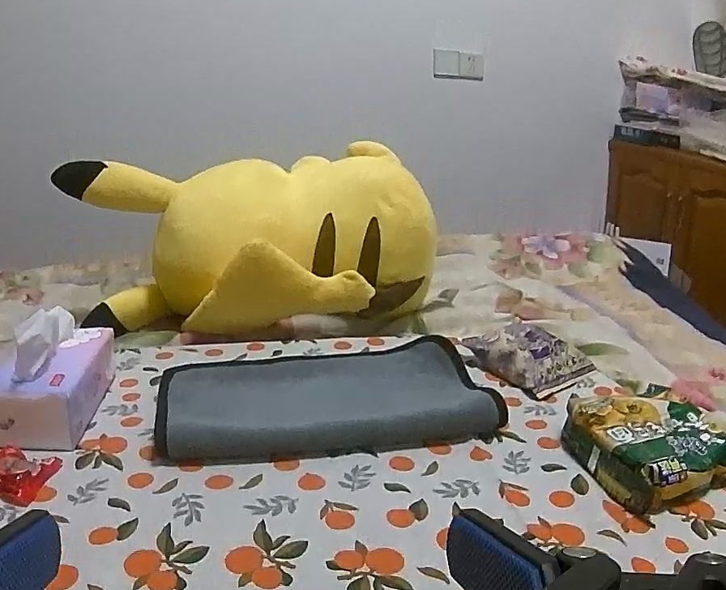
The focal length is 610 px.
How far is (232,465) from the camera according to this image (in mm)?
453

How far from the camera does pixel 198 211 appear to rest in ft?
2.448

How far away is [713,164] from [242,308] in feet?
4.813

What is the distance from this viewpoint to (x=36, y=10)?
4.890ft

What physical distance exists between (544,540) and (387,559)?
4.41 inches

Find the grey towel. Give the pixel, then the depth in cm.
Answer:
[322,411], 51.2 cm

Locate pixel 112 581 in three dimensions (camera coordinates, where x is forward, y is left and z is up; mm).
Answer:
(314, 150, -173)

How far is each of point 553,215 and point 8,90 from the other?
1.837 metres

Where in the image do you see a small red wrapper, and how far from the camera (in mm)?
[14,473], 388 mm

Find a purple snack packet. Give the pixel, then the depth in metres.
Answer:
(532, 362), 0.620 metres

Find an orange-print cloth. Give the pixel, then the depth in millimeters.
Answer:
(253, 545), 363 millimeters

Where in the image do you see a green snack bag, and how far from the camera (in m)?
(654,451), 0.428 m

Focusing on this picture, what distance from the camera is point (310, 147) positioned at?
71.60 inches

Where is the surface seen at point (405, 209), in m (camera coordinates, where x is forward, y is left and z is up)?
(0.801, -0.058, 0.114)

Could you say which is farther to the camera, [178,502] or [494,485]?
[494,485]

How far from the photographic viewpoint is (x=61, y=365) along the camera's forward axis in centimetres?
48.0

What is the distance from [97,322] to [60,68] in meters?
1.220

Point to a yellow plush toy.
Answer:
(293, 245)

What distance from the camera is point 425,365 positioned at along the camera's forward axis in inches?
24.68

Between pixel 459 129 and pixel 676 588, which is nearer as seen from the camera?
pixel 676 588

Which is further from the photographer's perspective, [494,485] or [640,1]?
[640,1]

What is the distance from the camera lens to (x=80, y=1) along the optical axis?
4.988 feet

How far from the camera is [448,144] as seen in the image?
1913 mm
